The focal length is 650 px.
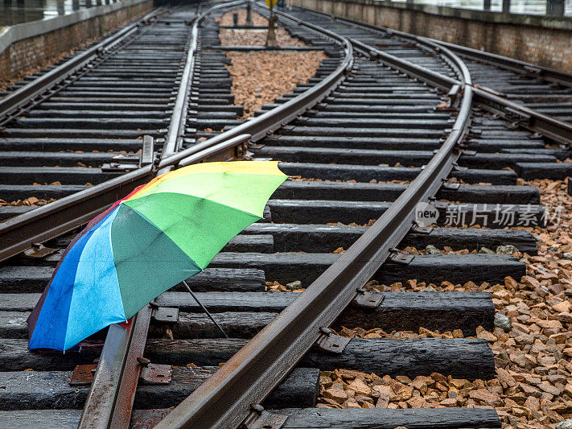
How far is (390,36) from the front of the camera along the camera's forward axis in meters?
16.5

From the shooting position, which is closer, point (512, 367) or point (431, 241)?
point (512, 367)

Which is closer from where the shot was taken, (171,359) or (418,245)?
(171,359)

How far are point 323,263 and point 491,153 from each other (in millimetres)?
3025

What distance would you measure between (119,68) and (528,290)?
8028 millimetres

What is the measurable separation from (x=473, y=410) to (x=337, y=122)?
4646 millimetres

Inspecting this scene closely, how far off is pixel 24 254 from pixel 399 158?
10.6 ft

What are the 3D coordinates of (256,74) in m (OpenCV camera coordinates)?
(-0.49, -2.32, 10.69)

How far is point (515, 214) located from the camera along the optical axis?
4367 millimetres

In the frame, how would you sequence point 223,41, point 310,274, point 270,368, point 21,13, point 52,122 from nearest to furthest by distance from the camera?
point 270,368 < point 310,274 < point 52,122 < point 21,13 < point 223,41

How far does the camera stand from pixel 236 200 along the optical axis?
2.58 metres

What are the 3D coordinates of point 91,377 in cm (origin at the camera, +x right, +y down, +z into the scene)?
(-72, 61, 239)

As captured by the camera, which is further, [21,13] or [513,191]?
[21,13]

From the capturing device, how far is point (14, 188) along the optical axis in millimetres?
4634

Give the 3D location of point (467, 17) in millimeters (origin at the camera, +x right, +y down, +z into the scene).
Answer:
(4333, -4720, 15575)

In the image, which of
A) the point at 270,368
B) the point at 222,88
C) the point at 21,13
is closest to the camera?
the point at 270,368

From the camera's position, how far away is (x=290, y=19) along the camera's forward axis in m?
23.3

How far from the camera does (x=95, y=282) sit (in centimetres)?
226

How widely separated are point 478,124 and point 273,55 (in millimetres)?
6999

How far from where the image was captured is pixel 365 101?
7.79m

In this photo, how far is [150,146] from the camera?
5309mm

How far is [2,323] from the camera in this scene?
282 centimetres

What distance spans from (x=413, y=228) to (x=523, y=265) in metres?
0.67
